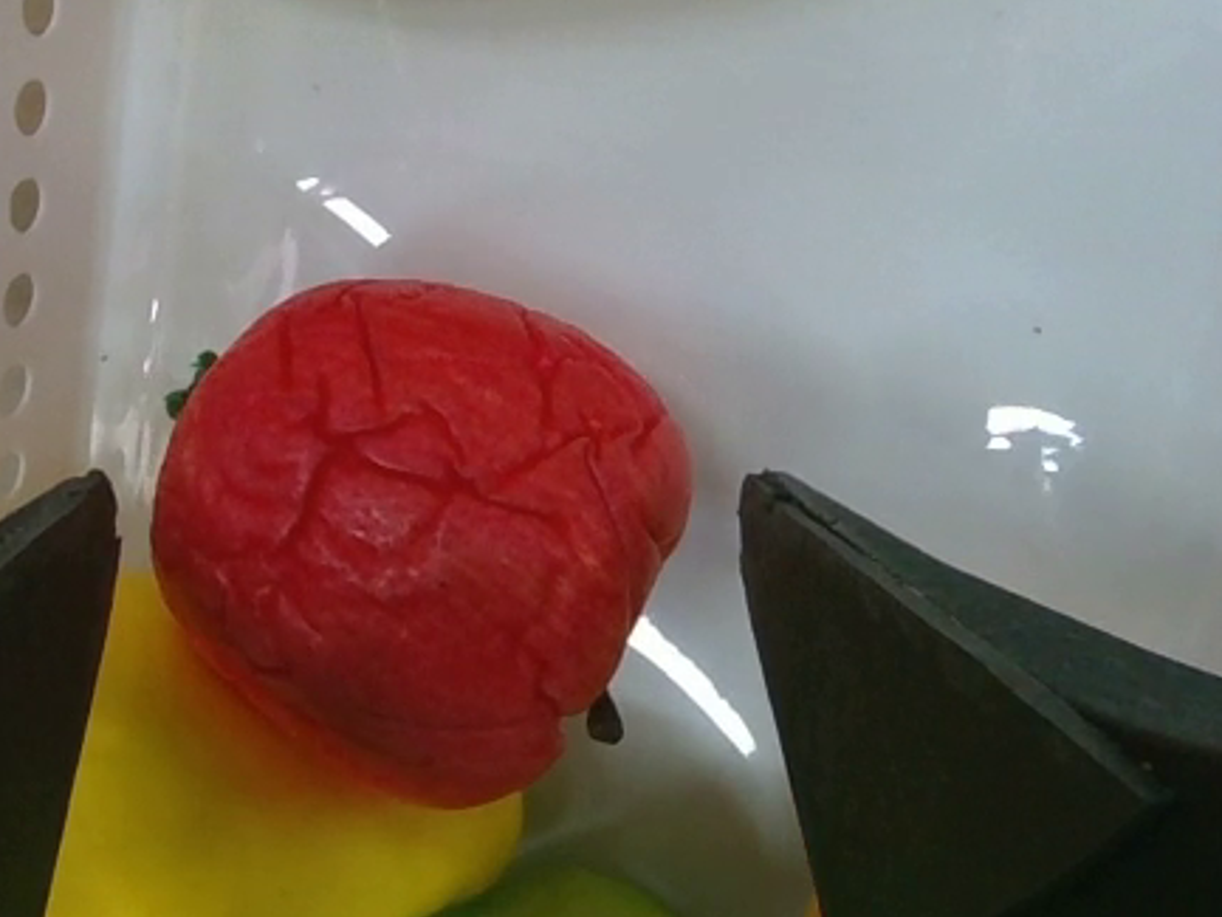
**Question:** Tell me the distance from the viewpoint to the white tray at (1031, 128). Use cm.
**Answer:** Approx. 16.6 cm.

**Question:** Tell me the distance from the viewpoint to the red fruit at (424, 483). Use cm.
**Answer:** Approx. 13.8 cm.

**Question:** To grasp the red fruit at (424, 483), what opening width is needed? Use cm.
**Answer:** Approx. 5.9 cm.

